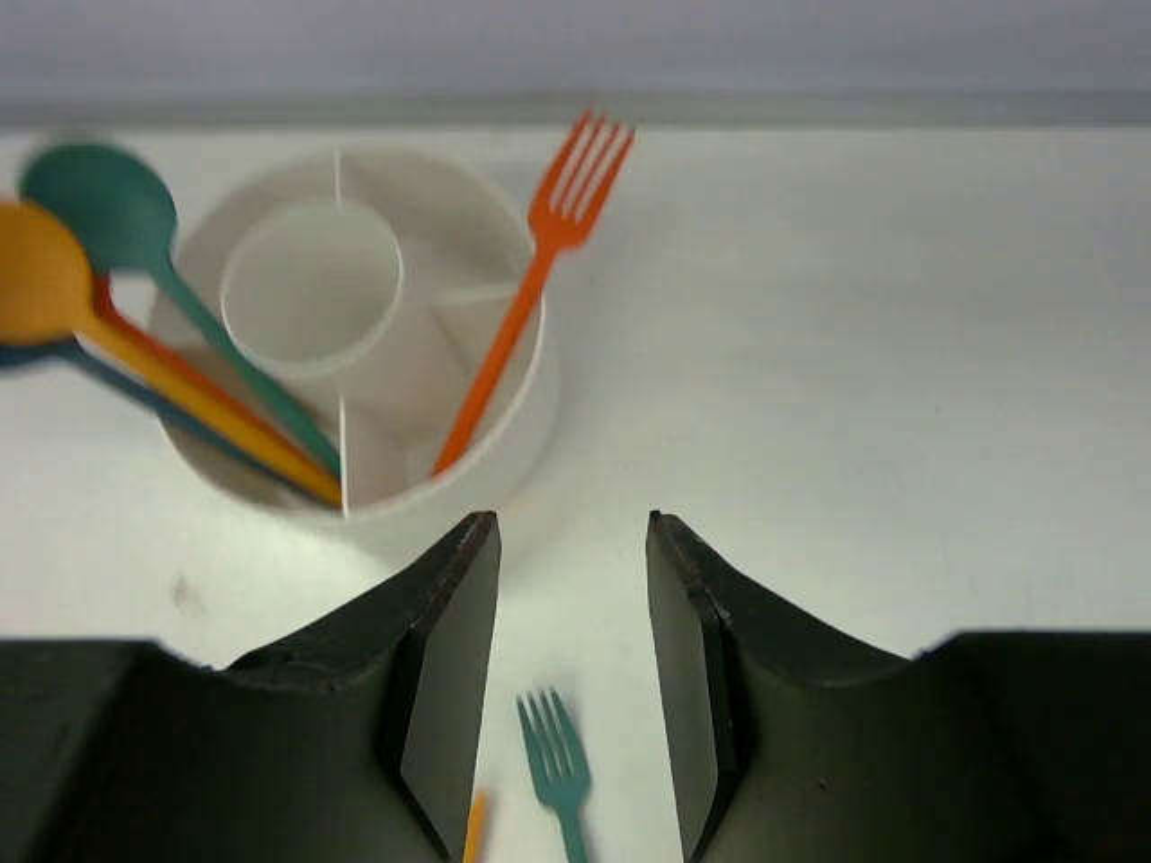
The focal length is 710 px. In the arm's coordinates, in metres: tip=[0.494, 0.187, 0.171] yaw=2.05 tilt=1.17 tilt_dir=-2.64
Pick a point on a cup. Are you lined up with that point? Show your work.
Cup: at (513, 441)
Where the gripper would land if lowered straight down: (605, 597)
Gap right in the image ~ -0.029 m
Gap up in the image ~ 0.049 m
Image right, in the arm's axes = (cos(yaw), sin(yaw)) = (cos(2.05), sin(2.05)) = (-0.461, 0.887)
Image up, in the arm's axes = (-sin(yaw), cos(yaw)) = (-0.887, -0.461)
Move = gap right * image right + gap up * image up = -0.029 * (-0.461, 0.887) + 0.049 * (-0.887, -0.461) = (-0.030, -0.048) m
New position = tip + move = (0.494, 0.187) + (-0.030, -0.048) = (0.464, 0.139) m
Length of the move = sqrt((-0.030)**2 + (-0.048)**2) = 0.057 m
Lined up (within 0.02 m)? 0.057 >= 0.02, so no
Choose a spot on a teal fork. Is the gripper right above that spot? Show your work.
Teal fork: at (562, 765)
Where the gripper would land if lowered straight down: (605, 597)
Gap right in the image ~ -0.019 m
Gap up in the image ~ -0.067 m
Image right, in the arm's axes = (cos(yaw), sin(yaw)) = (cos(2.05), sin(2.05)) = (-0.461, 0.887)
Image up, in the arm's axes = (-sin(yaw), cos(yaw)) = (-0.887, -0.461)
Move = gap right * image right + gap up * image up = -0.019 * (-0.461, 0.887) + (-0.067) * (-0.887, -0.461) = (0.068, 0.014) m
New position = tip + move = (0.494, 0.187) + (0.068, 0.014) = (0.562, 0.201) m
Length of the move = sqrt(0.068**2 + 0.014**2) = 0.069 m
Lined up (within 0.02 m)? 0.069 >= 0.02, so no
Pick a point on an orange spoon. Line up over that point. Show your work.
Orange spoon: at (36, 270)
Where the gripper would land if lowered straight down: (605, 597)
Gap right in the image ~ -0.169 m
Gap up in the image ~ 0.089 m
Image right, in the arm's axes = (cos(yaw), sin(yaw)) = (cos(2.05), sin(2.05)) = (-0.461, 0.887)
Image up, in the arm's axes = (-sin(yaw), cos(yaw)) = (-0.887, -0.461)
Move = gap right * image right + gap up * image up = -0.169 * (-0.461, 0.887) + 0.089 * (-0.887, -0.461) = (-0.001, -0.191) m
New position = tip + move = (0.494, 0.187) + (-0.001, -0.191) = (0.493, -0.004) m
Length of the move = sqrt((-0.001)**2 + (-0.191)**2) = 0.191 m
Already lined up (within 0.02 m)? 0.191 >= 0.02, so no
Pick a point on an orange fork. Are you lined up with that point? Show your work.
Orange fork: at (540, 270)
Where the gripper would land if lowered straight down: (605, 597)
Gap right in the image ~ -0.015 m
Gap up in the image ~ 0.098 m
Image right, in the arm's axes = (cos(yaw), sin(yaw)) = (cos(2.05), sin(2.05)) = (-0.461, 0.887)
Image up, in the arm's axes = (-sin(yaw), cos(yaw)) = (-0.887, -0.461)
Move = gap right * image right + gap up * image up = -0.015 * (-0.461, 0.887) + 0.098 * (-0.887, -0.461) = (-0.080, -0.058) m
New position = tip + move = (0.494, 0.187) + (-0.080, -0.058) = (0.414, 0.129) m
Length of the move = sqrt((-0.080)**2 + (-0.058)**2) = 0.099 m
Lined up (within 0.02 m)? 0.099 >= 0.02, so no
